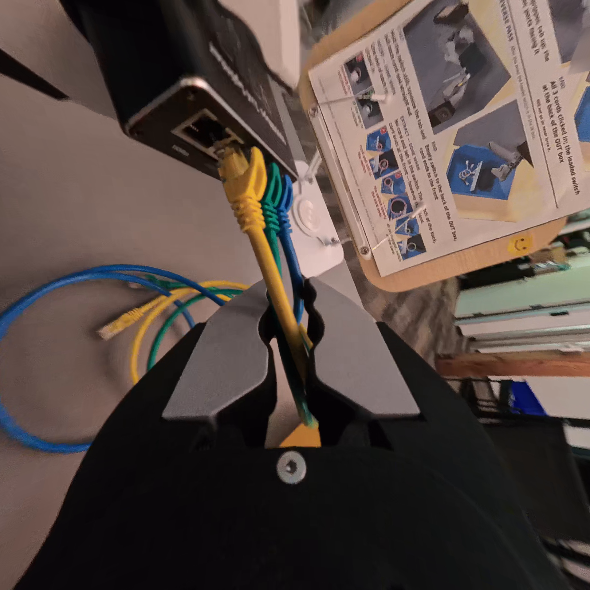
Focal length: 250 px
[request] If I drew a straight line from the printed sheet @ (463, 143) to the matte grey table @ (95, 207), how long would it be?
Options: 84.6 centimeters | 41.4 centimeters | 29.0 centimeters | 59.2 centimeters
[reply] 41.4 centimeters
[request] In terms of distance from the camera, by what margin does the printed sheet @ (463, 143) exceed the matte grey table @ (95, 207)?
Options: 4.0 centimeters | 6.4 centimeters
[reply] 4.0 centimeters
[request] Estimate how far from the lens pixel (471, 212) is.
Options: 30.8 centimeters | 54.3 centimeters
[reply] 30.8 centimeters
[request] Estimate how far from the lens pixel (544, 362) is.
Options: 394.1 centimeters | 217.4 centimeters
[reply] 217.4 centimeters
[request] Any idea how far pixel (454, 324) is from pixel (475, 11)?
Options: 207.1 centimeters | 420.7 centimeters
[reply] 420.7 centimeters
[request] For the log: distance between pixel (562, 385) and pixel (295, 418)?
Options: 255.7 centimeters | 125.0 centimeters | 523.1 centimeters
[reply] 523.1 centimeters
[request] Now determine: pixel (454, 324) or pixel (500, 515), which is farther from the camera?
Options: pixel (454, 324) | pixel (500, 515)
[reply] pixel (454, 324)
[request] is pixel (475, 11) nearer to camera compared to pixel (562, 385)
Options: Yes | No
[reply] Yes
